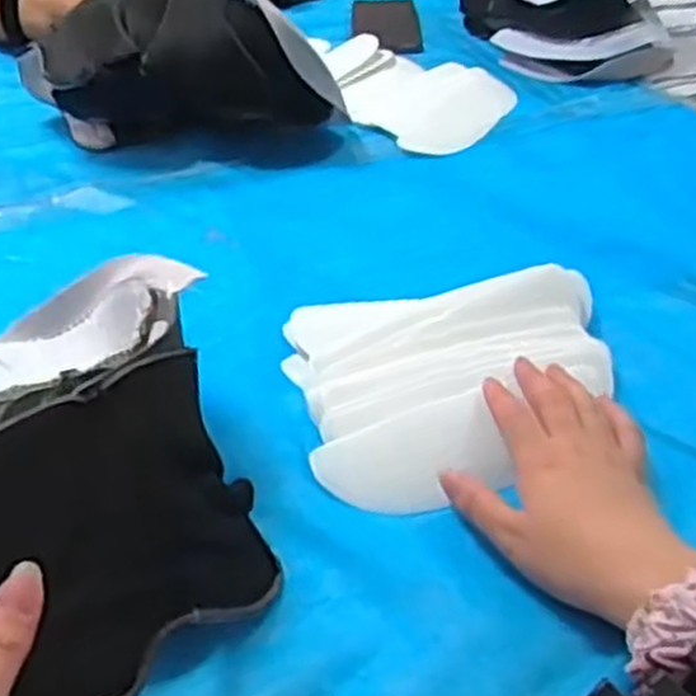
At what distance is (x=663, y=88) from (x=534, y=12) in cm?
15.9

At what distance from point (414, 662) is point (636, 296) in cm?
32.2

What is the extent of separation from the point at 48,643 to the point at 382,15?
2.949ft

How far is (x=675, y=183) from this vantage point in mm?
760

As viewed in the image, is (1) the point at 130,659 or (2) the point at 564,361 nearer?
(1) the point at 130,659

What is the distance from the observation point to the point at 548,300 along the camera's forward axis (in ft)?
1.978

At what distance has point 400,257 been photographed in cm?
68.6

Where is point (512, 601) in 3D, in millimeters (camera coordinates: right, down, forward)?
(77, 118, 448)

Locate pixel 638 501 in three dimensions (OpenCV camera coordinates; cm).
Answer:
(14.0, 7.4, 45.7)

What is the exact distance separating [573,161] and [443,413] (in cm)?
34.2

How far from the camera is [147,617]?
39.5 centimetres

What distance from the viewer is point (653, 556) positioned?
41.6 cm

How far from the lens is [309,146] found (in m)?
0.851

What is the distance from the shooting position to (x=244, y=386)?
0.588m

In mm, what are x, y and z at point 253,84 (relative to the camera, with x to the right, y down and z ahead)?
(-80, -225, 829)

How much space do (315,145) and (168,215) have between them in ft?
0.551

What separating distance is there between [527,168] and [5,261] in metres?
0.405

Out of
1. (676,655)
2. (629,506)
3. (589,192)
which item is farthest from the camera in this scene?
(589,192)

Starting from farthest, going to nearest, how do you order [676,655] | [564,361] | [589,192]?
1. [589,192]
2. [564,361]
3. [676,655]

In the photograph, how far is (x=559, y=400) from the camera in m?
0.514

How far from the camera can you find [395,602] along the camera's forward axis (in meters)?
0.457

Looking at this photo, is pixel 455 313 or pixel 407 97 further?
pixel 407 97

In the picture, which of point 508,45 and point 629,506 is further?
point 508,45
